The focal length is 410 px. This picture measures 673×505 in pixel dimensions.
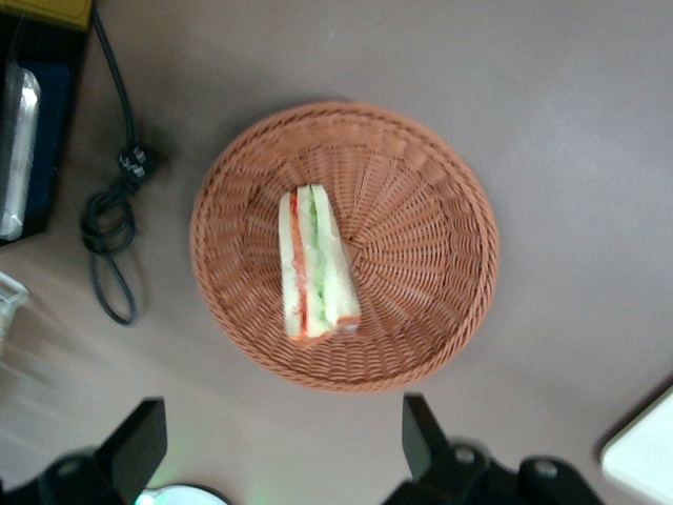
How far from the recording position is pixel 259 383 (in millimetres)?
518

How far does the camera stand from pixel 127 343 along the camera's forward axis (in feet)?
1.718

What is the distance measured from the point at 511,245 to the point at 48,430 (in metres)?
0.687

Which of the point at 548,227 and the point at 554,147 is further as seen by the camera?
the point at 548,227

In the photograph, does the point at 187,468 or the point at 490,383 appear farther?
the point at 187,468

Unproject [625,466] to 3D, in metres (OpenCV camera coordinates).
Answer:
(0.341, 0.249, 0.485)

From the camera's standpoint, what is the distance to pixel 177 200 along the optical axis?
1.461 feet

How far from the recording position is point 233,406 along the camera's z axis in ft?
1.762

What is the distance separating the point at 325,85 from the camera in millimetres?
385

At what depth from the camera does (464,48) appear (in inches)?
14.15

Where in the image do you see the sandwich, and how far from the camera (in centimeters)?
(314, 266), 35.4 centimeters

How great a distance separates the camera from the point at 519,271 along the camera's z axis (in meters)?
0.423

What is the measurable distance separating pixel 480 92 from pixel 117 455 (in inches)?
14.98

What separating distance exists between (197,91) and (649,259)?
0.478 metres

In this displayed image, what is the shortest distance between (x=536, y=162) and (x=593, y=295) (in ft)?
0.509

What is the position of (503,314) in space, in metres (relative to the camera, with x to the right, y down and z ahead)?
(0.178, 0.061, 0.442)

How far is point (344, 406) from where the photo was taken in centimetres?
51.3

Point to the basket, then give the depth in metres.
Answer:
(443, 179), 0.366 metres

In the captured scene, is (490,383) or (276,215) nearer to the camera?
(276,215)
